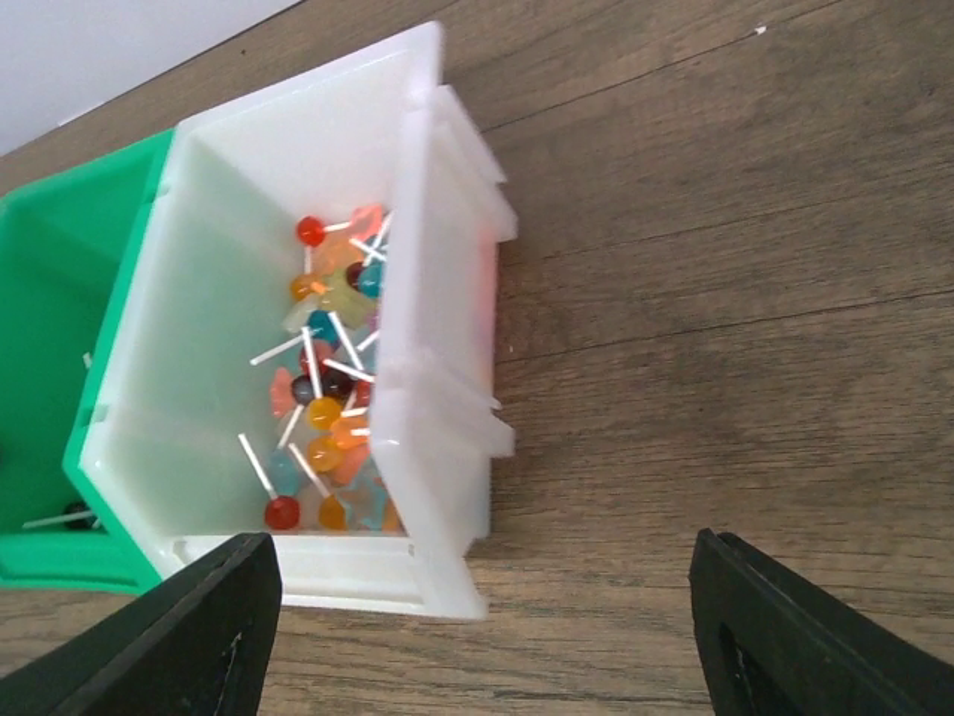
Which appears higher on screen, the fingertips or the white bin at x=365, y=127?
the white bin at x=365, y=127

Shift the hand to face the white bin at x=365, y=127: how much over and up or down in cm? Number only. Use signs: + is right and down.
-5, -6

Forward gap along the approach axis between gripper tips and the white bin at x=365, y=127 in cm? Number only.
17

